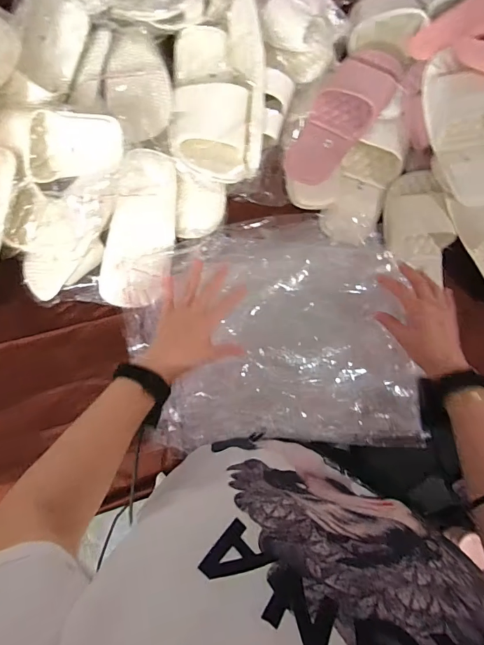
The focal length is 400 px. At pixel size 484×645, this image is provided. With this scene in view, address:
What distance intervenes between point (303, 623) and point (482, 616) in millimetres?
125

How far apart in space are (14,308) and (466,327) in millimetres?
728

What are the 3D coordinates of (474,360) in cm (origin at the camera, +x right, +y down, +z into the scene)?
(37.5, 6.2, 64.5)

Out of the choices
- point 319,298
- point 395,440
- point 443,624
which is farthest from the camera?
point 319,298

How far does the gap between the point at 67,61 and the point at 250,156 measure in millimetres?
321

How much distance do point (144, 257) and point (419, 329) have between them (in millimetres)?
397

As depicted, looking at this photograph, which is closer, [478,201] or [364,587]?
[364,587]

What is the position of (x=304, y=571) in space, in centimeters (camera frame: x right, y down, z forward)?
(3.9, 15.6, 25.1)

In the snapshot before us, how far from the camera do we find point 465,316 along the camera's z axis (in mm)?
643

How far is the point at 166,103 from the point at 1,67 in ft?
0.723

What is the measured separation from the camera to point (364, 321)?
24.09 inches

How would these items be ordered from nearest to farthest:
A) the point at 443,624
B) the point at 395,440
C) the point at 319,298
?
the point at 443,624, the point at 395,440, the point at 319,298

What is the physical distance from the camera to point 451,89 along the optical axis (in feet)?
1.856

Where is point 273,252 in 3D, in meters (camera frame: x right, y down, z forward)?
(0.051, -0.113, 0.641)

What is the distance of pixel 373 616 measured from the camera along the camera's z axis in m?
0.239

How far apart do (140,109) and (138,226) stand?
18.1cm

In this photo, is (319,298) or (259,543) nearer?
(259,543)

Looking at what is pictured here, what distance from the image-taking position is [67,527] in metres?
0.342

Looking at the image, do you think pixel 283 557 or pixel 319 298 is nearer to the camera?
pixel 283 557

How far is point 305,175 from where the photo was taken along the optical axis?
0.654 m

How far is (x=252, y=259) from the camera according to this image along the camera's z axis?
632 millimetres

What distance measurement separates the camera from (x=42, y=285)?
60.1cm

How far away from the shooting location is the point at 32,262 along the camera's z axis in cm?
60.2
